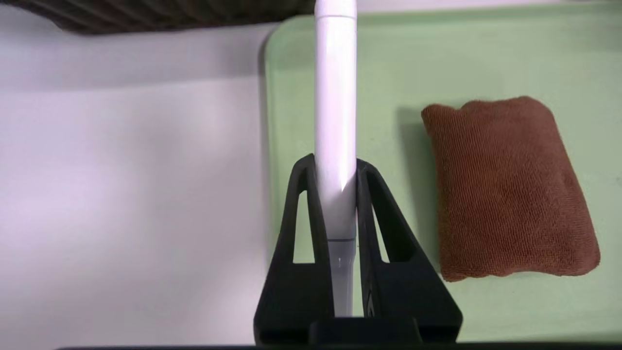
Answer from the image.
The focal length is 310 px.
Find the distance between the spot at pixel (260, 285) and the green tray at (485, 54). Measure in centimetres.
Approx. 26.1 cm
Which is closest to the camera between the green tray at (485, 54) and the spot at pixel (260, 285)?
The spot at pixel (260, 285)
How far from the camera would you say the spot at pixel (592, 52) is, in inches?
Approx. 10.3 in
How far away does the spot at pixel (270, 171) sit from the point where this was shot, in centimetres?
Approx. 24.3 cm
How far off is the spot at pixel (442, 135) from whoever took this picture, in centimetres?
Approx. 20.8 cm
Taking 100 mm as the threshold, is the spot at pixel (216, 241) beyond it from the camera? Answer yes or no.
Yes
